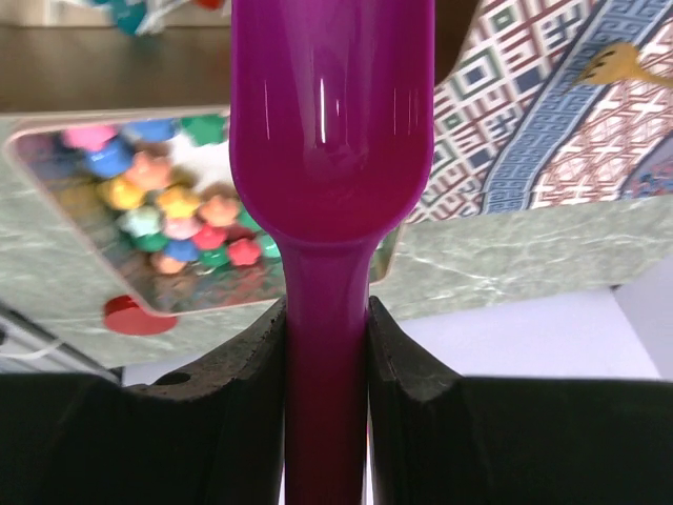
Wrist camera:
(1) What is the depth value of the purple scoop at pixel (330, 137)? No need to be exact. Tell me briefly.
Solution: Around 10 cm.
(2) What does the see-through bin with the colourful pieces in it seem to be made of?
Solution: It seems to be made of clear plastic.
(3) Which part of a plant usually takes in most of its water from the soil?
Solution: The roots
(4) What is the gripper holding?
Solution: A purple scoop
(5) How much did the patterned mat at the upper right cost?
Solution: Can't tell from the photo
